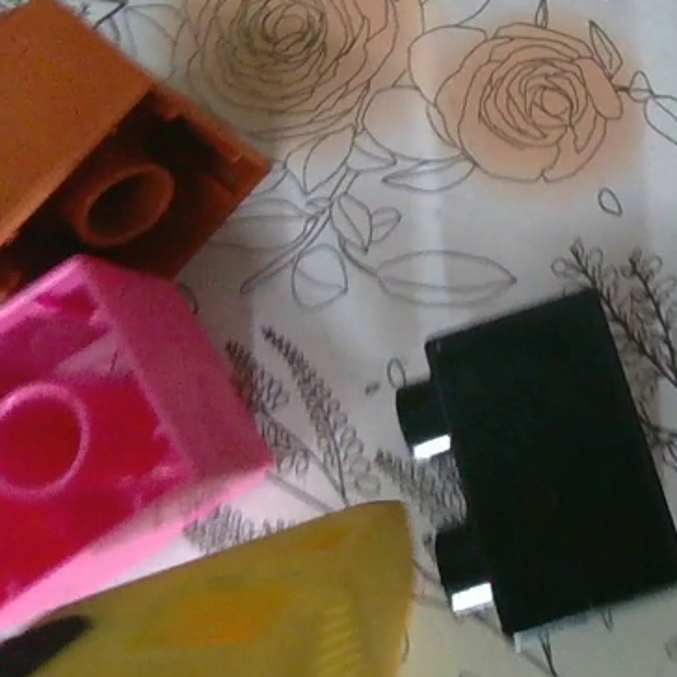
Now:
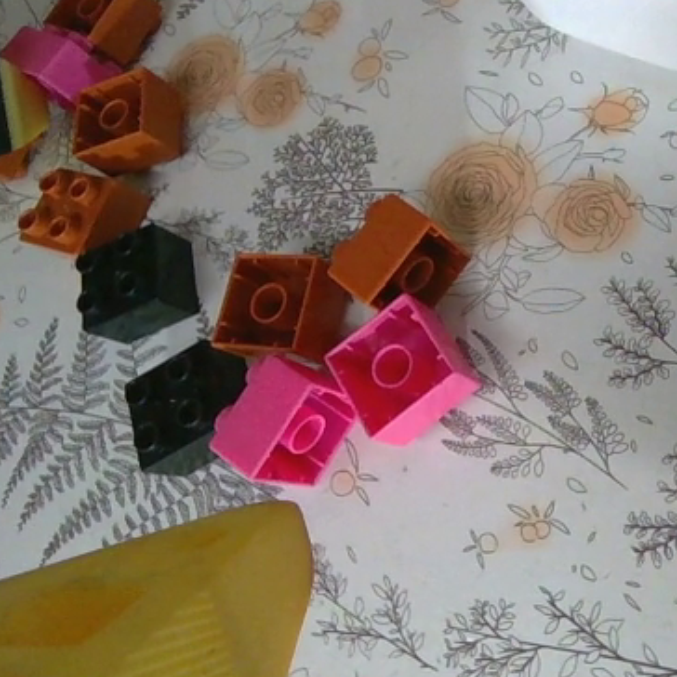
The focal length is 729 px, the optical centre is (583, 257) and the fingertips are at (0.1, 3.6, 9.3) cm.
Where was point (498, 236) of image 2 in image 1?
[332, 127]
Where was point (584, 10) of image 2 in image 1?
out of view
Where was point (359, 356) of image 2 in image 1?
out of view
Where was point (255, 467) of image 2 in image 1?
out of view
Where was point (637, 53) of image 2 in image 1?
out of view
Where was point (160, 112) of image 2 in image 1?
out of view
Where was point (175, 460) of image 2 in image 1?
out of view
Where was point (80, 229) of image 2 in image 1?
out of view
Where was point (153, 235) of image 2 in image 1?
out of view
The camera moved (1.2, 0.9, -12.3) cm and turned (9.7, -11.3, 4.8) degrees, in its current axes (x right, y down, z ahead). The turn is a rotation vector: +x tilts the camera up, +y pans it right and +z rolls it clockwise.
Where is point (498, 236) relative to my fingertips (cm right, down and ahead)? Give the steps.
In image 1: (332, 127)
Lens distortion: small
Without the rotation = (332, 127) rotated by (-9.7, 11.3, -4.8) degrees = (483, 269)
Parallax in y = 269 - 236 = 33 px
Pixels from centre = 269 - 257 = 12 px
Depth = (focal length · move down - pixels from centre · move ahead) / parallax = (729 · 0.9 - 12 · (-12.3)) / 33 = (656.1 - (-147.6)) / 33 = 803.7 / 33 = 24.4 cm
Right of the camera = (x - centre x) · depth / focal length = (498 - 583) · 24.4 / 729 = -2.8 cm
Down from the camera = (y - centre y) · depth / focal length = (236 - 257) · 24.4 / 729 = -0.7 cm
Offset = (right, down, depth) - fingertips = (-2.8, -0.7, 24.4) - (0.1, 3.6, 9.3) = (-2.9, -4.3, 15.1) cm
Between the fingers? no
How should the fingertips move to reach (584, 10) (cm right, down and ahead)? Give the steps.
In image 1: out of view, so can't triangulate
Depth by eye ≈ 22.7 cm
Right of the camera = (x - centre x) · depth / focal length = (584 - 583) · 22.7 / 729 = 0.0 cm
Down from the camera = (y - centre y) · depth / focal length = (10 - 257) · 22.7 / 729 = -7.7 cm
Offset = (right, down, depth) - fingertips = (0.0, -7.7, 22.7) - (0.1, 3.6, 9.3) = (-0.1, -11.3, 13.4) cm
Between the fingers? no
